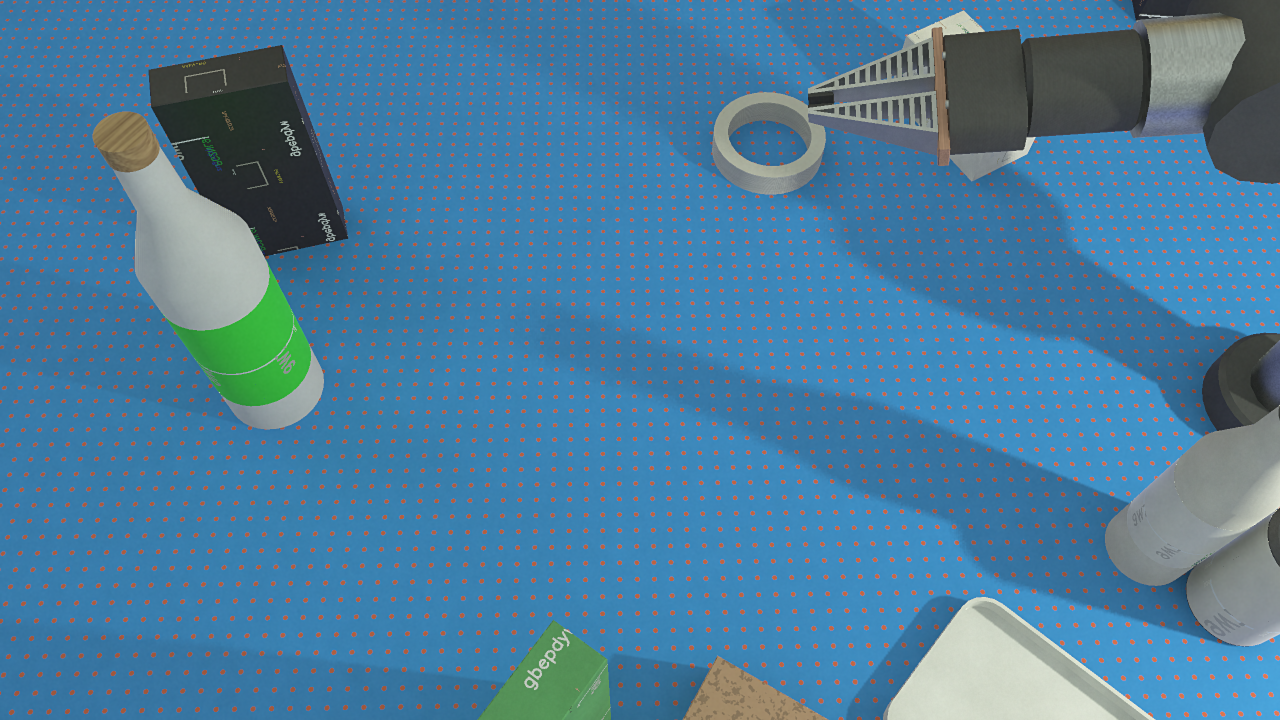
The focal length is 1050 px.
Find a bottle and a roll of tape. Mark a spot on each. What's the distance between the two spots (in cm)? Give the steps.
Bottle: pixel (212, 284), depth ≈ 66.8 cm
Roll of tape: pixel (763, 174), depth ≈ 93.3 cm
Difference in the image plane ≈ 39.8 cm
Depth difference = 93.3 − 66.8 = 26.5 cm
Straight-line distance = √(difference in the image plane² + depth difference²) = √(39.8² + 26.5²) = 47.8 cm
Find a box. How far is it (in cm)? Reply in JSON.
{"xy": [251, 146], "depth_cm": 80.0}
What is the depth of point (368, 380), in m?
0.853
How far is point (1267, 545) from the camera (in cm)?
67.0
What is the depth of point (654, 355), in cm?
86.7
